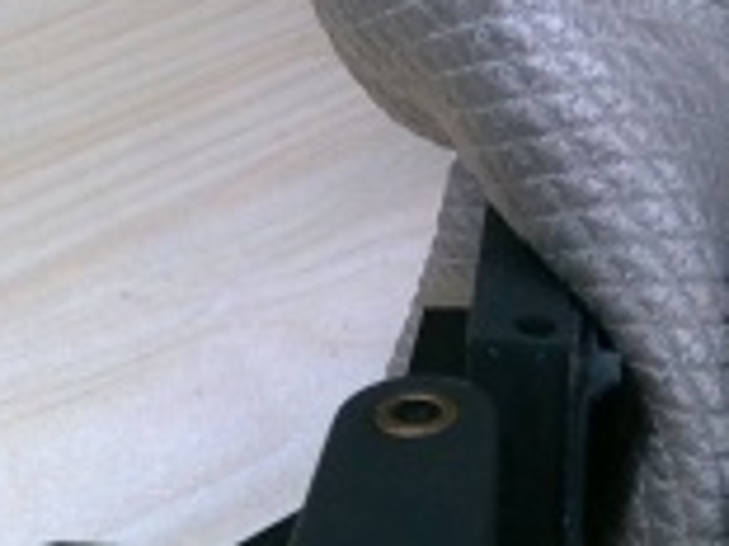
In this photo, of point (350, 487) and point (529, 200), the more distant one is point (529, 200).
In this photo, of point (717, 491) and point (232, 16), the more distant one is point (232, 16).
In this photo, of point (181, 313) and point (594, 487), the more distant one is point (181, 313).
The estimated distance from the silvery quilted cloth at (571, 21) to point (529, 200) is 1.5 centimeters.
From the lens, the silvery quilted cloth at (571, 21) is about 8.3 centimeters away.
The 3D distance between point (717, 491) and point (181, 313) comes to 14.7 centimeters.
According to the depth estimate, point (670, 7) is 9.0 centimeters from the camera.
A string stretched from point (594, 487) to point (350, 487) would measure 2.9 centimeters.
